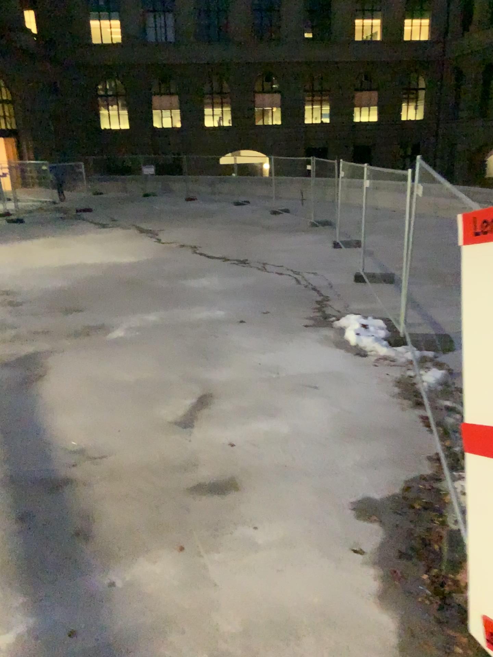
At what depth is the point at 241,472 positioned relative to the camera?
414 cm

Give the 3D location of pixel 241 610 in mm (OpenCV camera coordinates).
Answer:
(-22, 1569, 2963)

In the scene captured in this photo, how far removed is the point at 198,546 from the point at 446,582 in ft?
4.83

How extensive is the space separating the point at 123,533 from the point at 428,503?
2062 mm

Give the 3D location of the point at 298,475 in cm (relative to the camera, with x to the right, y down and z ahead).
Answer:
(39, 115, 409)

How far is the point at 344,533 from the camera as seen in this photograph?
3.49m

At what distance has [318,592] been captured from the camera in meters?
3.05

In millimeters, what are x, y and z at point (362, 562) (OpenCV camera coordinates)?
(695, 1435, 3258)

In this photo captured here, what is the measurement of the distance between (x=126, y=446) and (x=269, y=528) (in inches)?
59.3

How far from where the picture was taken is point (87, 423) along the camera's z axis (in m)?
4.88

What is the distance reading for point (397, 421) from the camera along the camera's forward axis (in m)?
4.77

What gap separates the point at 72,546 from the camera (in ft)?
11.3

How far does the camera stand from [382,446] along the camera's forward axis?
440 centimetres

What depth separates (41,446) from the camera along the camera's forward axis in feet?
14.8

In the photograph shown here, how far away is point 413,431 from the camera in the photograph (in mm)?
4613

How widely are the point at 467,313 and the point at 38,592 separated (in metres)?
2.78
